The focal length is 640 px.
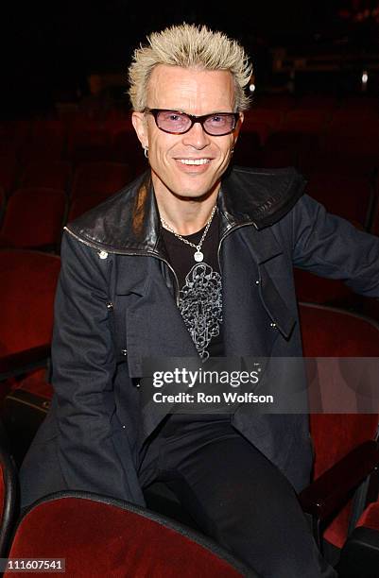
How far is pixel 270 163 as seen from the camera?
3.71m

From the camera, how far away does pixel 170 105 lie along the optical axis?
112cm

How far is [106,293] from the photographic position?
47.9 inches

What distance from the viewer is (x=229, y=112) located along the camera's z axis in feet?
3.74

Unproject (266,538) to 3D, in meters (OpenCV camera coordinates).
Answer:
(0.12, 0.40, 1.01)

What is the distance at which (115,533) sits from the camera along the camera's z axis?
791 mm

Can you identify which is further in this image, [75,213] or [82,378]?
[75,213]

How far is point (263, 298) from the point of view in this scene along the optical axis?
1.24 metres

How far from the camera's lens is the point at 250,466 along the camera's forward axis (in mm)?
1166

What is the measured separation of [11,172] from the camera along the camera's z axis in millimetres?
4117

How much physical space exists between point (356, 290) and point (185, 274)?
14.2 inches

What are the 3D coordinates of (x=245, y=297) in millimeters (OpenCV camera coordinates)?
(107, 15, 1225)

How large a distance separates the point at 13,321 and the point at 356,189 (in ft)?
4.75

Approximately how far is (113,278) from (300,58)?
10.1 metres

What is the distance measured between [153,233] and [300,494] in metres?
0.53

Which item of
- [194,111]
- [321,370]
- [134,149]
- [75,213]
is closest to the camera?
[194,111]

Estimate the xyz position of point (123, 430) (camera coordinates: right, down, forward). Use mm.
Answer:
(-131, 281, 1265)

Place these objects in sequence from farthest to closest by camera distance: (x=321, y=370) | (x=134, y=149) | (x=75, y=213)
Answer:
(x=134, y=149) > (x=75, y=213) > (x=321, y=370)

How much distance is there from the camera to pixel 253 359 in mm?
1234

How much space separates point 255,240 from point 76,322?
0.38 m

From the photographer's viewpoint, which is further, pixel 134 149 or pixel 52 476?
pixel 134 149

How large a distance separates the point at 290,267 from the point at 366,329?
198 mm
